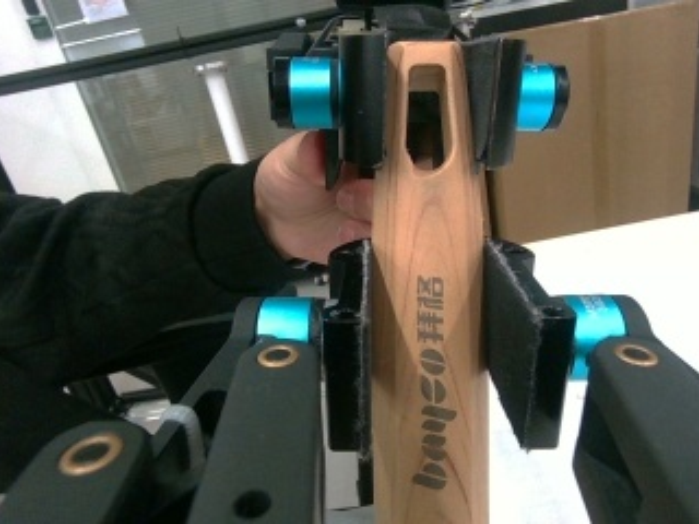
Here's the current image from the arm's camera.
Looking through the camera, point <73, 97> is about 1.84 meters away.
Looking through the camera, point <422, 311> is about 0.09 meters away.
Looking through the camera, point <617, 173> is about 1.79 meters away.
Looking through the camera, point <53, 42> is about 1.87 meters away.
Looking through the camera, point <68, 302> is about 0.33 meters away.
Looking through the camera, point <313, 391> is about 0.06 meters away.
